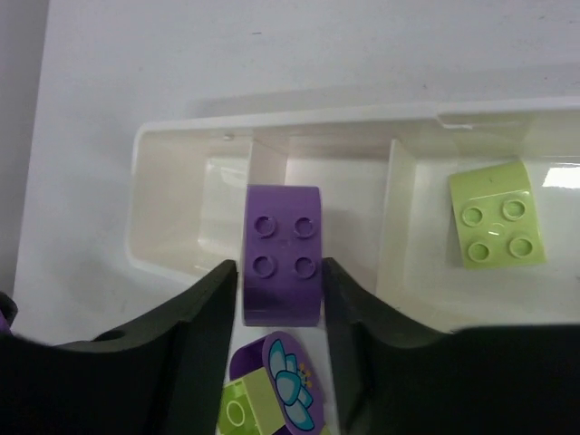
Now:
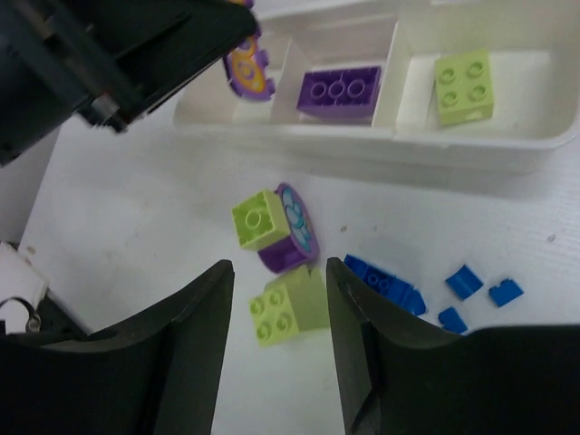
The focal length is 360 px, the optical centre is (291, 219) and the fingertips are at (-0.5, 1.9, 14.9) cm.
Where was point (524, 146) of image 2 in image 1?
out of view
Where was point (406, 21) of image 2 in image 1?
[408, 136]
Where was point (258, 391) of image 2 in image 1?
out of view
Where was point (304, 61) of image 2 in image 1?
[276, 156]
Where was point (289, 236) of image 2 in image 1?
[284, 426]
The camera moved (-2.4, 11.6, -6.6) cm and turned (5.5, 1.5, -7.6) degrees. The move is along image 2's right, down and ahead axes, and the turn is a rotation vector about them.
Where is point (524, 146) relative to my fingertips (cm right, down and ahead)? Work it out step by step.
Same point in image 1: out of view, so can't triangulate
Depth ≈ 16.6 cm
Right of the camera ≈ 10.9 cm
Down from the camera ≈ -3.4 cm
Offset = (right, down, depth) - fingertips = (10.9, -3.4, 16.6) - (-0.5, 1.9, 14.9) = (11.4, -5.3, 1.7) cm
Between the fingers? no
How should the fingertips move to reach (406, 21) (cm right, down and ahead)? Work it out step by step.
Same point in image 1: (408, 136)
Lens distortion: small
With the camera's turn undone = (408, 136) rotated by (-5.5, -1.5, 7.6) degrees = (403, 187)
Shift in y = 187 - 21 = 166 px
Pixels from centre = 187 - 219 = -32 px
Depth = (focal length * move down - pixels from centre * move ahead) / shift = (360 * 11.6 - (-32) * (-6.6)) / 166 = (4176 - 211.2) / 166 = 3964.8 / 166 = 23.9 cm
Right of the camera ≈ 7.7 cm
Down from the camera ≈ -13.4 cm
Offset = (right, down, depth) - fingertips = (7.7, -13.4, 23.9) - (-0.5, 1.9, 14.9) = (8.2, -15.3, 9.0) cm
Between the fingers? no
